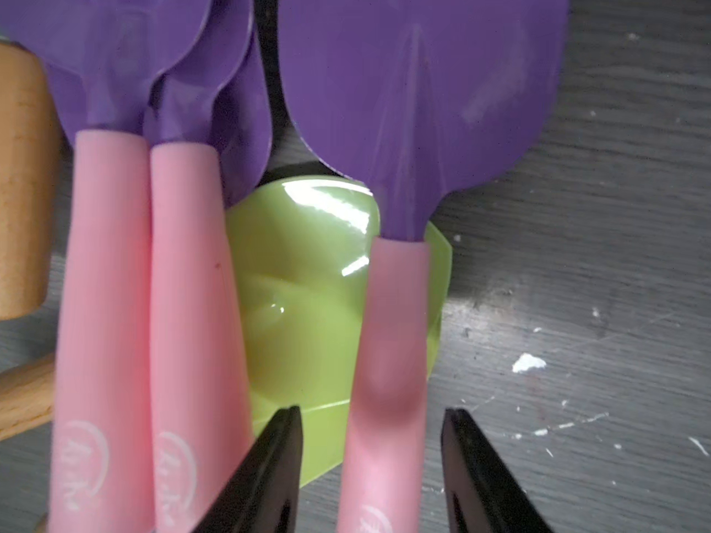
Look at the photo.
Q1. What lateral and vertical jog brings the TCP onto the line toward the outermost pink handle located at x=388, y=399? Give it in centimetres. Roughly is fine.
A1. Depth aside, aligning with the outermost pink handle located at x=388, y=399 needs a move of 0 centimeters to the right and 1 centimeter up.

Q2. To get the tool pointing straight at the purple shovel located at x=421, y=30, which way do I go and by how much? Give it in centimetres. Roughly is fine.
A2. Depth aside, aligning with the purple shovel located at x=421, y=30 needs a move of 1 centimeter to the right and 9 centimeters up.

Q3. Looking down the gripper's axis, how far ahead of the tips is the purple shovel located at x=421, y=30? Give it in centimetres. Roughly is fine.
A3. To be level with the purple shovel located at x=421, y=30, the gripper must still advance 4 centimeters.

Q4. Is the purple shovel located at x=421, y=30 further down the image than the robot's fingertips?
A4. No.

